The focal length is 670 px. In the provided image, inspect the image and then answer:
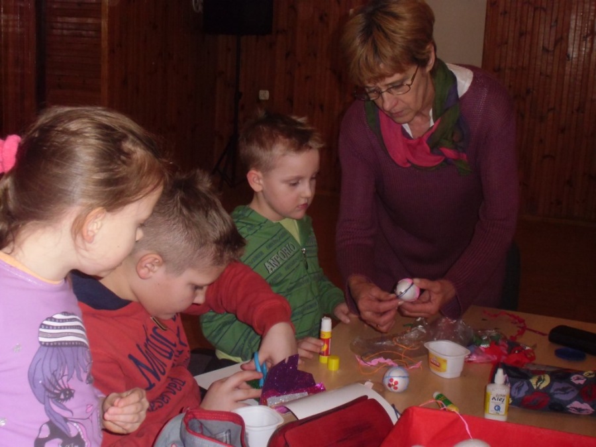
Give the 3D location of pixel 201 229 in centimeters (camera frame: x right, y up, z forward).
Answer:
(-21, -1, 144)

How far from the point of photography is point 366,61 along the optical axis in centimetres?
176

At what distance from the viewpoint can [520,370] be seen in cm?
149

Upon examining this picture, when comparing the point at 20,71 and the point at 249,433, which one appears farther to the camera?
the point at 20,71

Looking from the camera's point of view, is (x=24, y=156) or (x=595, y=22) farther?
(x=595, y=22)

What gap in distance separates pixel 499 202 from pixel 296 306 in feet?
2.18

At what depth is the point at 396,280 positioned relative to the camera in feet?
7.27

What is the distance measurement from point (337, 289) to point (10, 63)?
3847 millimetres

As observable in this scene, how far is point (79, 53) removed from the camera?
5289 millimetres

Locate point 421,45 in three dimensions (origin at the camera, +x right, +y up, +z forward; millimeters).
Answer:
(324, 468, 1753)

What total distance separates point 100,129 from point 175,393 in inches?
26.7

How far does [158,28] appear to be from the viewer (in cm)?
648

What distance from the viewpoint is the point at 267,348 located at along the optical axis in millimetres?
1588

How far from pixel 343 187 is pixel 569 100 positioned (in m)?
5.41

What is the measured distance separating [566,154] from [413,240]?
530cm

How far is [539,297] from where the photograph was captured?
15.5 ft

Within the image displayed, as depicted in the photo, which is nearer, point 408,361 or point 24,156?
point 24,156

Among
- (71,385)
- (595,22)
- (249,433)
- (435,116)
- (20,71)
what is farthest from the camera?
(595,22)

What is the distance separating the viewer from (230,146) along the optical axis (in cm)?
766

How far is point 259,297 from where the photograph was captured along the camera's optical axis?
1701 millimetres

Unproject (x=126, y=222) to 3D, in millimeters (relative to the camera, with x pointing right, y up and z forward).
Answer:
(-267, 2, 1040)

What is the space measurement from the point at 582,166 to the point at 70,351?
674 cm

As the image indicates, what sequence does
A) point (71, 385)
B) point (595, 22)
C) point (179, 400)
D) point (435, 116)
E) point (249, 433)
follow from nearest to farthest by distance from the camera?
point (71, 385) → point (249, 433) → point (179, 400) → point (435, 116) → point (595, 22)
